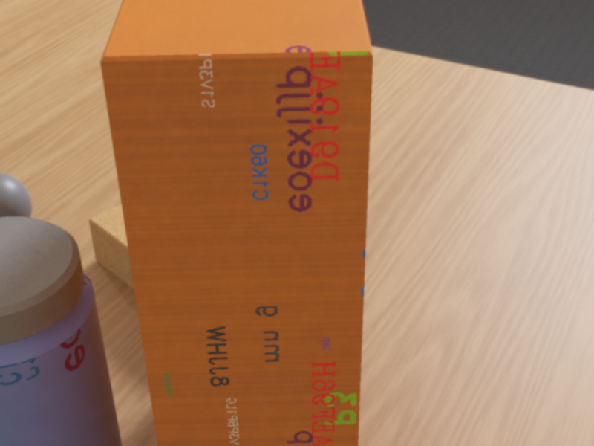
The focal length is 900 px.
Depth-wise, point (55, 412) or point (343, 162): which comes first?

Pretty sure it's point (343, 162).

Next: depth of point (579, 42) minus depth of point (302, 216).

About 99.1 inches further away.

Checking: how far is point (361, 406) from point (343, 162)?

Looks like 9.2 inches.

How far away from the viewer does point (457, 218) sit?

Maybe 20.9 inches.

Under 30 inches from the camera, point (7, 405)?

yes

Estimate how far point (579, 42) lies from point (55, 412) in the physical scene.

I get 104.7 inches.

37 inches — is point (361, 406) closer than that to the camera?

yes

